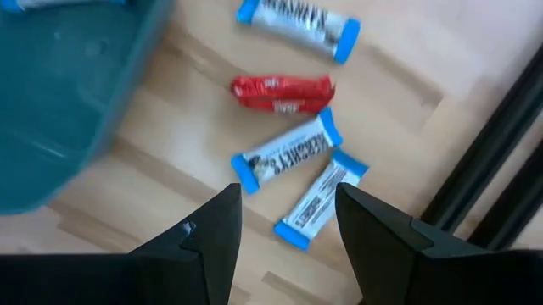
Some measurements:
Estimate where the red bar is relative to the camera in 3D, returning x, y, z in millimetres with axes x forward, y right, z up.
(211, 10, 45)
